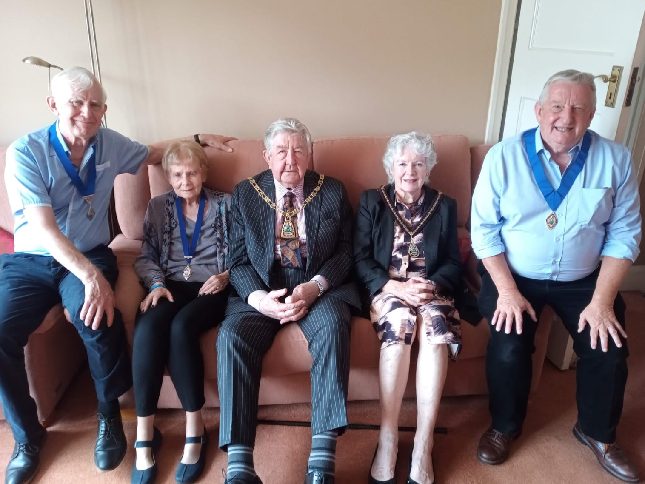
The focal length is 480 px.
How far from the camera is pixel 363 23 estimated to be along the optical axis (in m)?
2.35

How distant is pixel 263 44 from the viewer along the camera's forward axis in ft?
7.59

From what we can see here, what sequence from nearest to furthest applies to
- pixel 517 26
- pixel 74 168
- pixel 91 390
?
pixel 74 168
pixel 91 390
pixel 517 26

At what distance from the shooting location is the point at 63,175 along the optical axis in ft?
5.63

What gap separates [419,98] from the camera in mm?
2533

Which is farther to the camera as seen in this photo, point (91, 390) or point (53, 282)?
point (91, 390)

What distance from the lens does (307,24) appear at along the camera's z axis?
2317 mm

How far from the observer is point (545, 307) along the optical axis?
71.4 inches

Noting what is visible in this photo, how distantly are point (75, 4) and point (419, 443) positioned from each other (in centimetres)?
230

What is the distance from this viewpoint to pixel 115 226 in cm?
235

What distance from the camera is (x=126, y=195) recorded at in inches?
84.1

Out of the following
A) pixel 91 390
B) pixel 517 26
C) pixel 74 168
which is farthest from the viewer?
pixel 517 26

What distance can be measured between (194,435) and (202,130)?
4.77 ft

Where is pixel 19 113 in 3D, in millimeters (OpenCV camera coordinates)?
(-1439, -609, 2268)

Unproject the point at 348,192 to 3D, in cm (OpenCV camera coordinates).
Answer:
(12, -22, 219)

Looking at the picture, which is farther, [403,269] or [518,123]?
[518,123]

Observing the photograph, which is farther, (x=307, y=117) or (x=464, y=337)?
(x=307, y=117)

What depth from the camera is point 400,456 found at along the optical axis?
1.74m

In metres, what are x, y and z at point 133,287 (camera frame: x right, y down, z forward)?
(-0.73, 0.17, 1.84)

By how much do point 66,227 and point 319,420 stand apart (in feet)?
3.81

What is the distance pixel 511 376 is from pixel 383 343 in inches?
18.4

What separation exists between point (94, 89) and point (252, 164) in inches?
28.0

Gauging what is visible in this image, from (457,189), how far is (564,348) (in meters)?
0.85
